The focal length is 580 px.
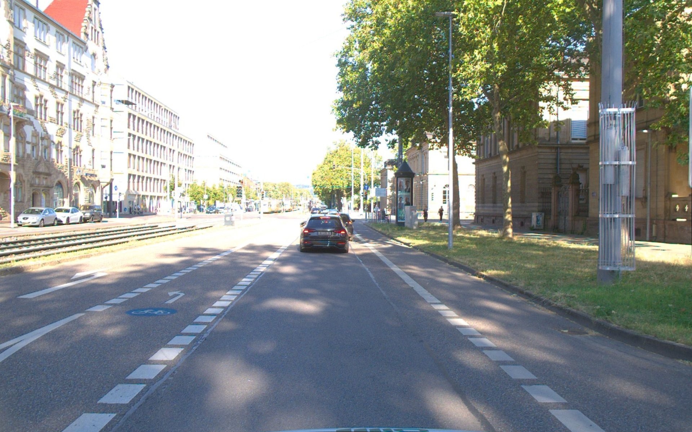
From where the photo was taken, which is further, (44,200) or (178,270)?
(44,200)

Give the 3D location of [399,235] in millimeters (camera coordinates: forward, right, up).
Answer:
(34528, 2855, -1325)

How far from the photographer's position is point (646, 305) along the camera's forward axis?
8.51 meters

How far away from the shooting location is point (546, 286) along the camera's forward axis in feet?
37.1

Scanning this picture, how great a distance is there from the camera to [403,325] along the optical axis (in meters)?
8.16

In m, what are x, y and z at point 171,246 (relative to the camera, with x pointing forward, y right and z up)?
(23.14, -7.17, -1.29)

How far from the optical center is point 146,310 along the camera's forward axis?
29.3 ft

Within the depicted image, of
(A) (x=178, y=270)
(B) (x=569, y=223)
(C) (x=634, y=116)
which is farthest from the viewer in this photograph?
(B) (x=569, y=223)

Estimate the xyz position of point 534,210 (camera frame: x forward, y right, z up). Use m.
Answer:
(38.87, 12.20, 0.14)

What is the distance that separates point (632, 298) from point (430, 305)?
319 centimetres

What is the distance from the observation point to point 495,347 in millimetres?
6892

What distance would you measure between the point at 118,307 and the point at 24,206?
161 ft

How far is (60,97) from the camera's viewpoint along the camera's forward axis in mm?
57849

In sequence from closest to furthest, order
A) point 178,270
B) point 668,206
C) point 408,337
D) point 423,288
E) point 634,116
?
point 408,337 → point 634,116 → point 423,288 → point 178,270 → point 668,206

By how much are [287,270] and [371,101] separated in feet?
72.5

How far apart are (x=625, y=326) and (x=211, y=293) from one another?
7.07m

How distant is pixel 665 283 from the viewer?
36.3 ft

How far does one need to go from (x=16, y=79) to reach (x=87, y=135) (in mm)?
15003

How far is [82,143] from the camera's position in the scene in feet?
208

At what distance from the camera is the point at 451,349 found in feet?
22.2

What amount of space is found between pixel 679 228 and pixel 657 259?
9432mm

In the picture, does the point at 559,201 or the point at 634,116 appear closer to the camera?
the point at 634,116

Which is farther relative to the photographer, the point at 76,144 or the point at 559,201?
the point at 76,144
